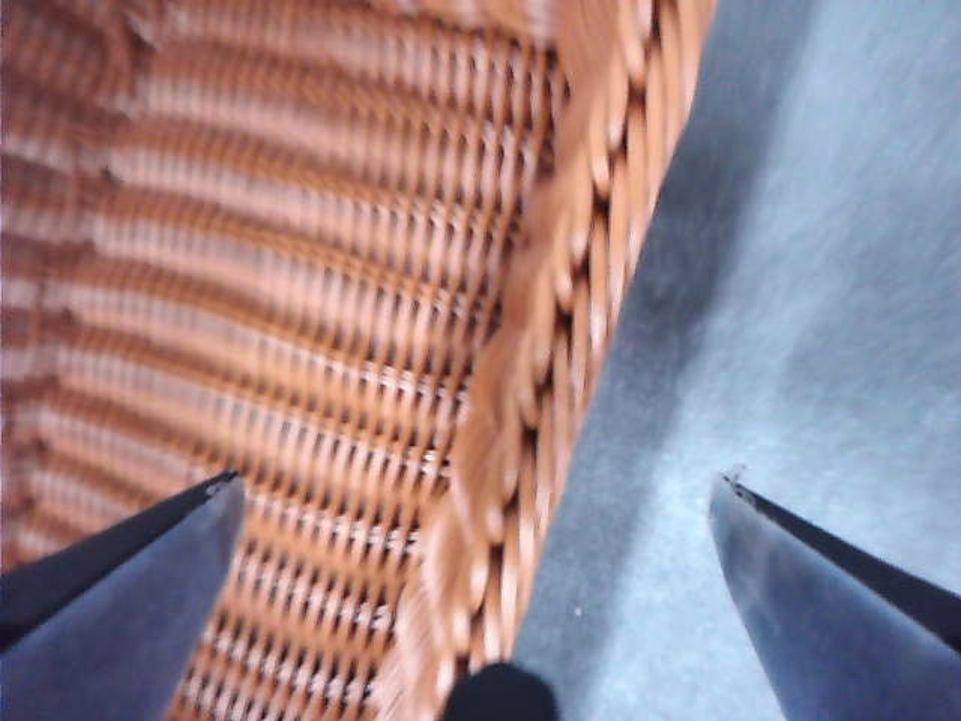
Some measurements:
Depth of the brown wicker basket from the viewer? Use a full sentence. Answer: The range from the camera to the brown wicker basket is 18.7 centimetres.
